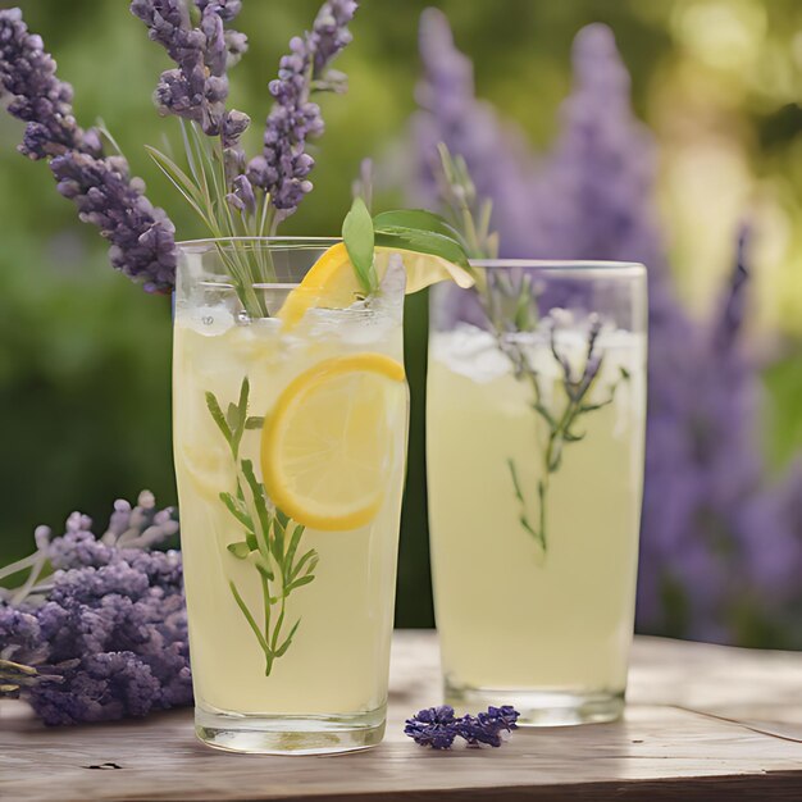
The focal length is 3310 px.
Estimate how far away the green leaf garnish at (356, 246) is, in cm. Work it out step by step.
Endpoints: (358, 197), (363, 294)
True size ≈ 2.8 cm
Size in pixels = √((363 − 358)² + (294 − 197)²) = 97 px
Depth = focal length × true size / size in pixels = 3310 × 2.8 / 97 = 95.5 cm
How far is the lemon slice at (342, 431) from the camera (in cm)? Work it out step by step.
Endpoints: (335, 357), (333, 531)
True size ≈ 5.1 cm
Size in pixels = √((335 − 333)² + (531 − 357)²) = 174 px
Depth = focal length × true size / size in pixels = 3310 × 5.1 / 174 = 97.0 cm
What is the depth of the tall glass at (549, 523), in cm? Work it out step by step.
Endpoints: (534, 260), (534, 727)
True size ≈ 14.7 cm
Size in pixels = 727 − 260 = 467 px
Depth = focal length × true size / size in pixels = 3310 × 14.7 / 467 = 104.2 cm
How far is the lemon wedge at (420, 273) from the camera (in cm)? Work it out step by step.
Endpoints: (279, 318), (471, 273)
True size ≈ 5.8 cm
Size in pixels = √((471 − 279)² + (318 − 273)²) = 197 px
Depth = focal length × true size / size in pixels = 3310 × 5.8 / 197 = 97.5 cm
